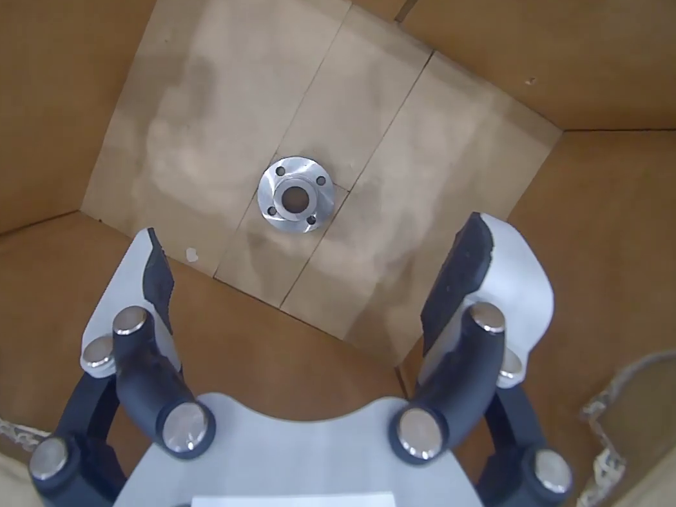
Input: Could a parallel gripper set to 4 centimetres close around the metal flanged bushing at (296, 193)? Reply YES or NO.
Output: NO
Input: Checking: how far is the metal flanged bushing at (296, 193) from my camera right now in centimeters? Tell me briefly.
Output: Its depth is about 22 centimetres.
